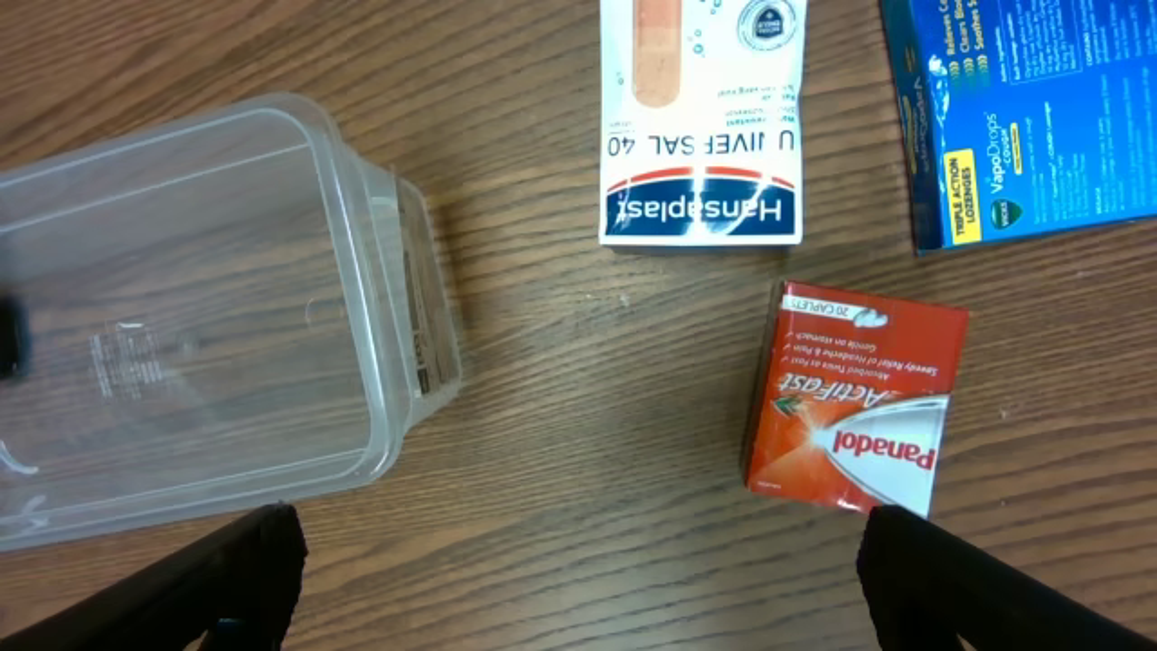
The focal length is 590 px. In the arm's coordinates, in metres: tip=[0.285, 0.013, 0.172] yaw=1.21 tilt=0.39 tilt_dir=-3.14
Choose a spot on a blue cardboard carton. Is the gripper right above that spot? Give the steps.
Blue cardboard carton: at (1022, 71)
Going straight down, the gripper lands at: (632, 370)
Offset right in the picture ≈ 0.144 m
Offset up in the picture ≈ 0.119 m
Picture right, in the arm's axes = (cos(yaw), sin(yaw)) = (cos(1.21), sin(1.21)) = (0.353, 0.936)
Picture up, in the arm's axes = (-sin(yaw), cos(yaw)) = (-0.936, 0.353)
Move = offset right × picture right + offset up × picture up = 0.144 × (0.353, 0.936) + 0.119 × (-0.936, 0.353) = (-0.061, 0.177) m
Target = tip + move = (0.285, 0.013) + (-0.061, 0.177) = (0.224, 0.190) m
Length of the move = √((-0.061)² + 0.177²) = 0.187 m
Lined up (within 0.02 m)? 0.187 ≥ 0.02, so no
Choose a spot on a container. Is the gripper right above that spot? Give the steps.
Container: at (223, 273)
Going straight down, the gripper lands at: (632, 370)
Offset right in the picture ≈ -0.216 m
Offset up in the picture ≈ 0.046 m
Picture right, in the arm's axes = (cos(yaw), sin(yaw)) = (cos(1.21), sin(1.21)) = (0.353, 0.936)
Picture up, in the arm's axes = (-sin(yaw), cos(yaw)) = (-0.936, 0.353)
Move = offset right × picture right + offset up × picture up = -0.216 × (0.353, 0.936) + 0.046 × (-0.936, 0.353) = (-0.119, -0.186) m
Target = tip + move = (0.285, 0.013) + (-0.119, -0.186) = (0.166, -0.173) m
Length of the move = √((-0.119)² + (-0.186)²) = 0.221 m
Lined up (within 0.02 m)? 0.221 ≥ 0.02, so no
